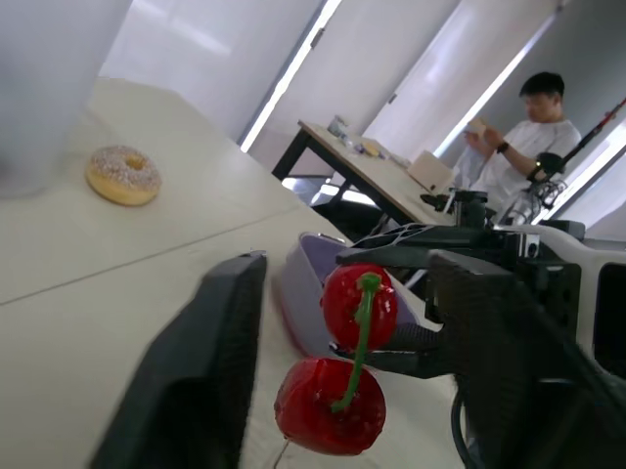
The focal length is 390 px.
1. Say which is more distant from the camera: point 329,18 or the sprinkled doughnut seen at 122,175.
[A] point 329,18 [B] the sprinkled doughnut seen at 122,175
A
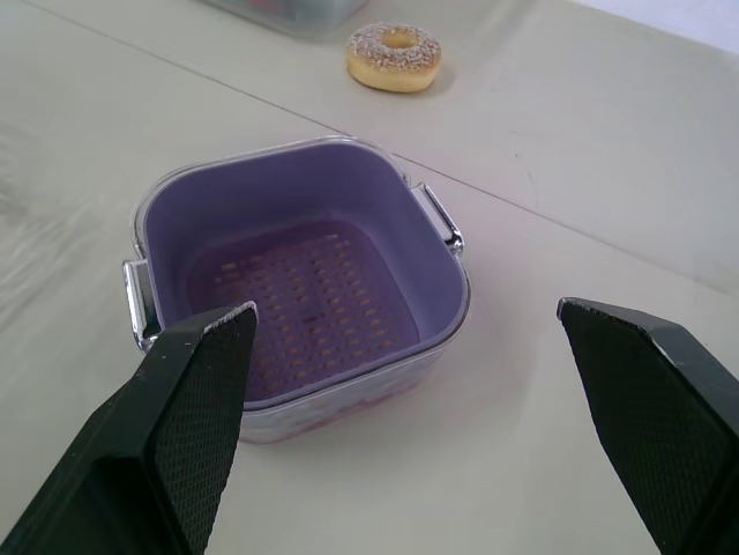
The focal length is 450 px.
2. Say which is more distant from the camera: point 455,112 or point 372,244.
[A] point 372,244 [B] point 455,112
B
